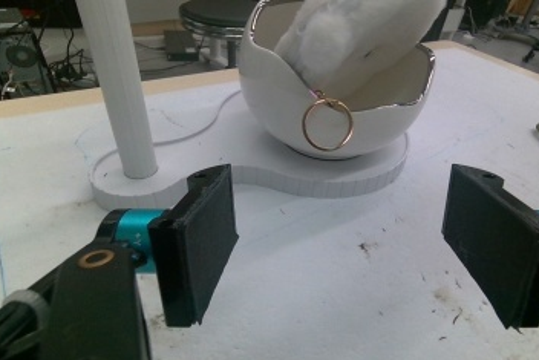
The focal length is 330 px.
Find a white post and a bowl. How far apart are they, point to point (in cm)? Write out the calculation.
White post: pixel (118, 72), depth: about 17.1 cm
Bowl: pixel (334, 126), depth: about 19.8 cm
Offset in the image plane: about 11.6 cm
Depth offset = 19.8 - 17.1 = 2.7 cm
Straight-line distance = sqrt(offset in the image plane^2 + depth offset^2) = sqrt(11.6^2 + 2.7^2) = 11.9 cm
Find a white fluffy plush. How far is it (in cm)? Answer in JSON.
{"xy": [348, 37], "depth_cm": 16.7}
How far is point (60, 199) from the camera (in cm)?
20.5
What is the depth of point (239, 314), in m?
0.16
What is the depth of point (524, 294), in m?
0.07
